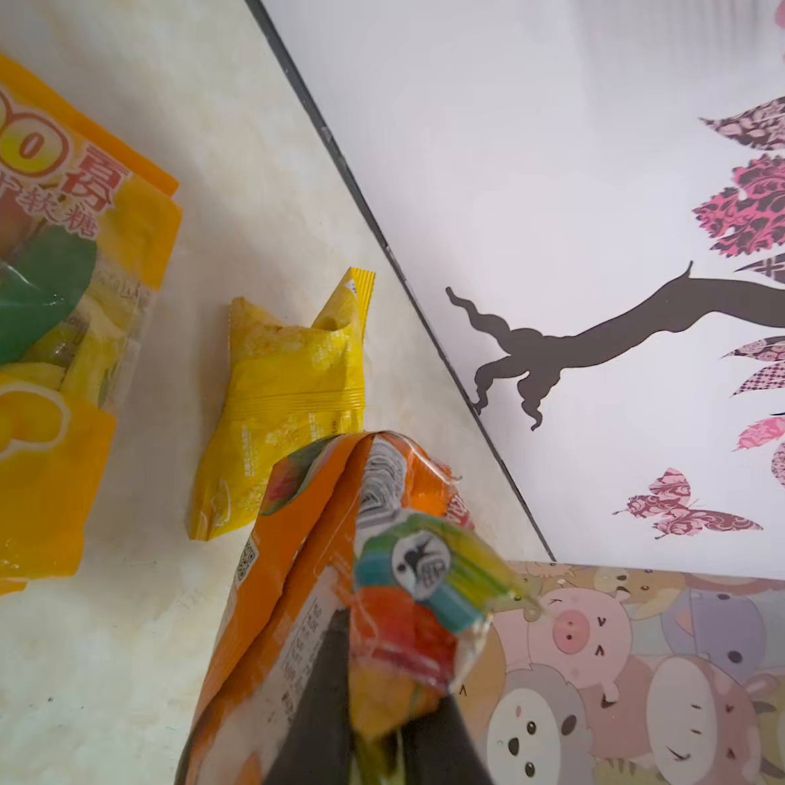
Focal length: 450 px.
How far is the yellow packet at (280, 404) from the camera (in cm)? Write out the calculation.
Real size ≈ 7.6 cm
Edge pixels: (227, 394), (363, 422)
Size in the image = √((363 − 227)² + (422 − 394)²) = 139 px
Depth = focal length × real size ÷ size in the image = 450 × 7.6 ÷ 139 = 24.6 cm
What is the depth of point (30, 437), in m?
0.13
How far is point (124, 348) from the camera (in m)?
0.17
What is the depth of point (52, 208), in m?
0.15
